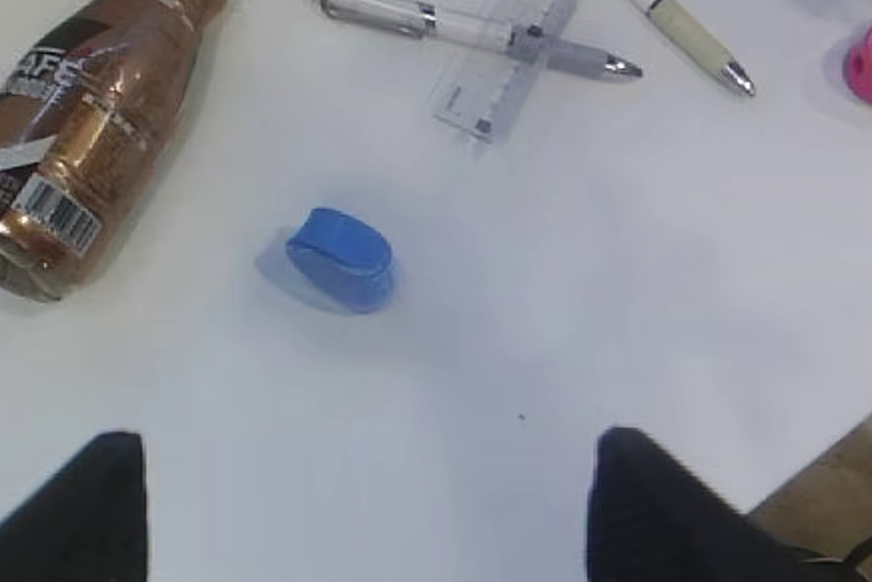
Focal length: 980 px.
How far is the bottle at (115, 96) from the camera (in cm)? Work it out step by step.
True size ≈ 5.4 cm
Opposite edges: (36, 46), (173, 133)
Size in pixels = √((173 − 36)² + (133 − 46)²) = 162 px
Distance = focal length × true size ÷ size in pixels = 980 × 5.4 ÷ 162 = 32.7 cm
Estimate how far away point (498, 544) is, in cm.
33.5
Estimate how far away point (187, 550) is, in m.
0.33
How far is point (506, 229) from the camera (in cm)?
37.8
